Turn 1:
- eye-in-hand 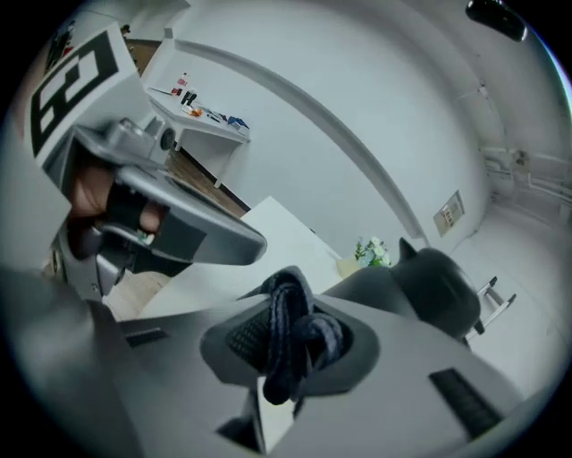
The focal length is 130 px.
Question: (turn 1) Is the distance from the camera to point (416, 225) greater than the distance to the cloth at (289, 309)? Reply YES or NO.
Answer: YES

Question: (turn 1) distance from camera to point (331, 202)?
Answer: That's 5 feet.

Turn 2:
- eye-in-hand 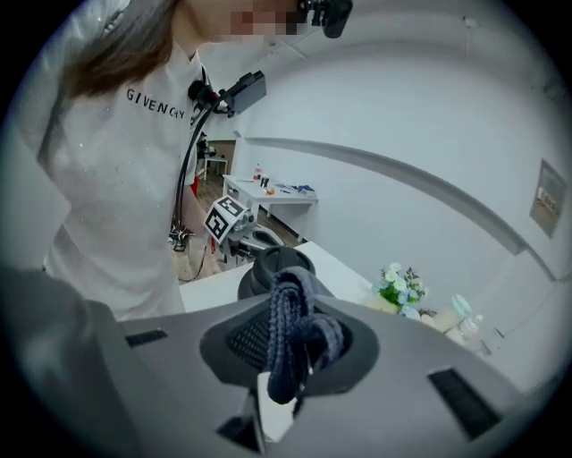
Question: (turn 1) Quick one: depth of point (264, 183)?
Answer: Looks like 5 feet.

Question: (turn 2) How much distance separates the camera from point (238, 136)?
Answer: That's 10 feet.

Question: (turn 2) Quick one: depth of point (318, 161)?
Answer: 6 feet.

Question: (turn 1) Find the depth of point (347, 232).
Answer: About 5 feet from the camera.

